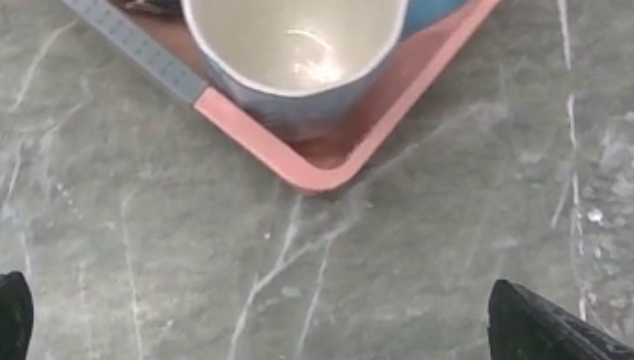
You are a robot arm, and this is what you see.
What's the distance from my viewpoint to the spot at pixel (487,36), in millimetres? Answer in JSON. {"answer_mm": 420}
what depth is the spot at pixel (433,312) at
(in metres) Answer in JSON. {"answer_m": 0.390}
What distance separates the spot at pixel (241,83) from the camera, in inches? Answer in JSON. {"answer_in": 11.1}
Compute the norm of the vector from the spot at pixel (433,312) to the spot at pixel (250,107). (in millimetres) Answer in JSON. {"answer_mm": 147}
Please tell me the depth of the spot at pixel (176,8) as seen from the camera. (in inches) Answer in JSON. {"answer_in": 14.9}
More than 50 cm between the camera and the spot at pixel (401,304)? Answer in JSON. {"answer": false}
